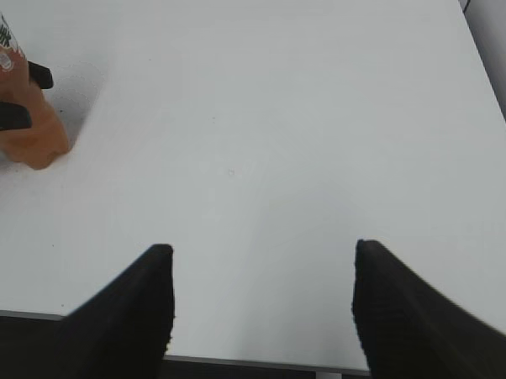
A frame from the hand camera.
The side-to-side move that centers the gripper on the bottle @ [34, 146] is 22 cm to the left.
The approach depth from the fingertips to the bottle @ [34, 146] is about 28 cm.
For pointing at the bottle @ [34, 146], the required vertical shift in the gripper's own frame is down.
